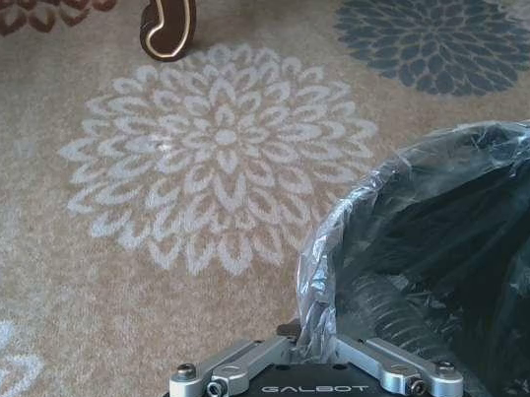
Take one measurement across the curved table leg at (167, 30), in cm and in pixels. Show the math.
Physical size: about 8.6 cm
Edges: (140, 30), (194, 30)
Size in pixels = 194 - 140 = 54 px
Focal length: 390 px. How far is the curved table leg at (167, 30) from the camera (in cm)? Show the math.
Distance = focal length * physical size / size in pixels = 390 * 8.6 / 54 = 62.1 cm
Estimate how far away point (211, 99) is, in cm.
61.0
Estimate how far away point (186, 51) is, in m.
0.67
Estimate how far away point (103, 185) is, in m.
0.52
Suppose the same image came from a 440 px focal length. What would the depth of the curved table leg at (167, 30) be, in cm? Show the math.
Distance = focal length * physical size / size in pixels = 440 * 8.6 / 54 = 70.1 cm
